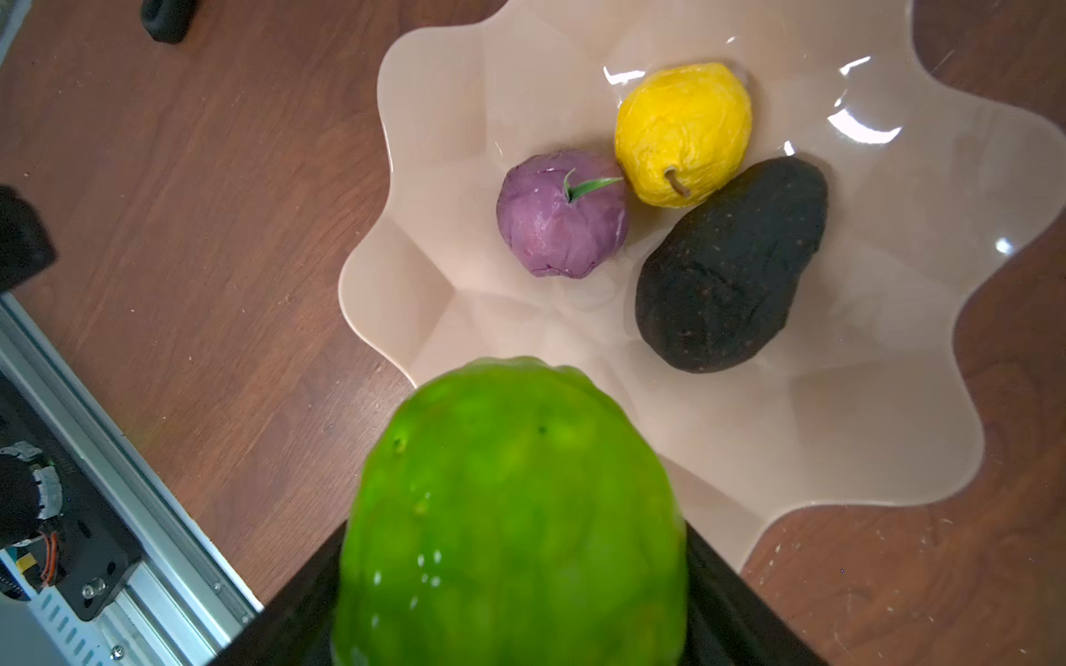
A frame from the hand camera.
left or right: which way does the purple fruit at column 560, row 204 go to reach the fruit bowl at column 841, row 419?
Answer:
right
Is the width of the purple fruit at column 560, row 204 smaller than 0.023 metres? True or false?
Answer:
false
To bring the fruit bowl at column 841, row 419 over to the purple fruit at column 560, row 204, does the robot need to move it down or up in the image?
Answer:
up
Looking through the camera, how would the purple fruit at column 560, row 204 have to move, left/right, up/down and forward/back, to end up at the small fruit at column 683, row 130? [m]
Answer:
0.048 to the right, then 0.025 up, then 0.010 back
